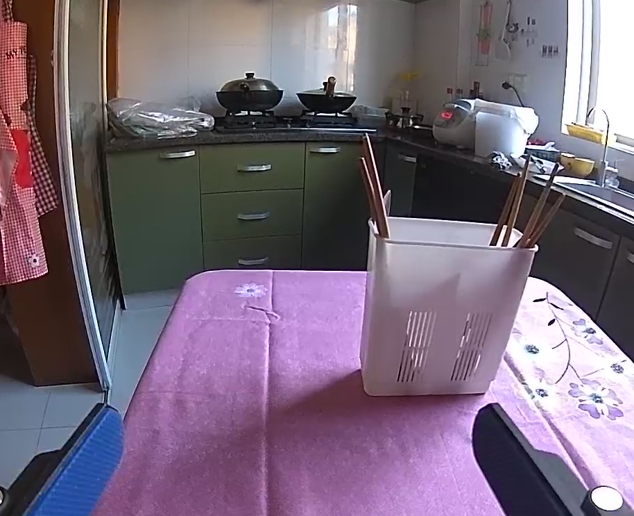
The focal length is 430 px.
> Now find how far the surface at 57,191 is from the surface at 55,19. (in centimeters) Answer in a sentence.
From the surface at 55,19 to the surface at 57,191 it is 51.0 cm.
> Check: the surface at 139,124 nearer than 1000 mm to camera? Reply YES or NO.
NO
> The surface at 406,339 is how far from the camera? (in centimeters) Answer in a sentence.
The surface at 406,339 sits 36.0 cm from the camera.
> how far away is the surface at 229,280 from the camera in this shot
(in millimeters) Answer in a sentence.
From where the picture was taken, the surface at 229,280 is about 606 mm away.
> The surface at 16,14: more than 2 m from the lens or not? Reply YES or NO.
NO
